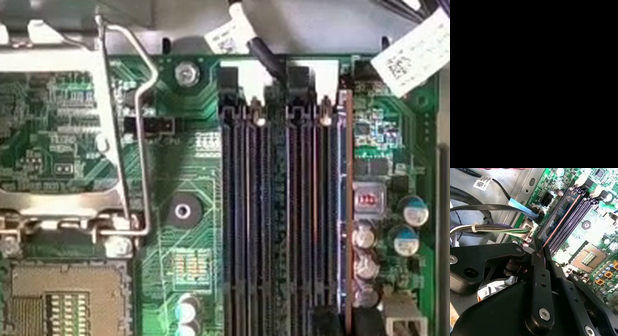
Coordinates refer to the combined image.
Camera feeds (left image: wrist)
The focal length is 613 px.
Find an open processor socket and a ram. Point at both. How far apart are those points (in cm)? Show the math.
Open processor socket: pixel (64, 318), depth: about 19.6 cm
Ram: pixel (349, 208), depth: about 18.6 cm
Offset across the image: about 9.8 cm
Depth offset = 19.6 - 18.6 = 1.0 cm
Straight-line distance = sqrt(offset across the image^2 + depth offset^2) = sqrt(9.8^2 + 1.0^2) = 9.9 cm
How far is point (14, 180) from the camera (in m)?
0.195
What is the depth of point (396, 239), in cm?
18.7
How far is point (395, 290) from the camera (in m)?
0.194
